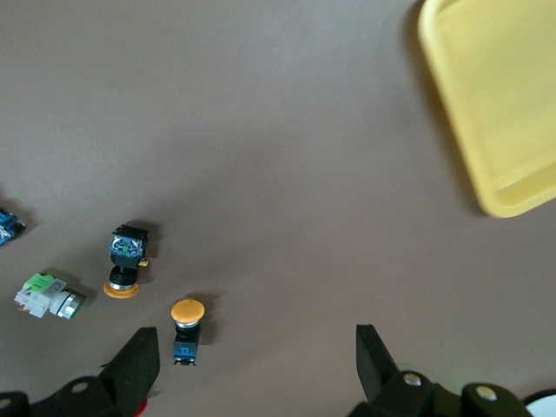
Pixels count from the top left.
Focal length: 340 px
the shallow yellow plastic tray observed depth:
35.1 cm
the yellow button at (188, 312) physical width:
3.9 cm
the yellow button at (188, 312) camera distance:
40.1 cm
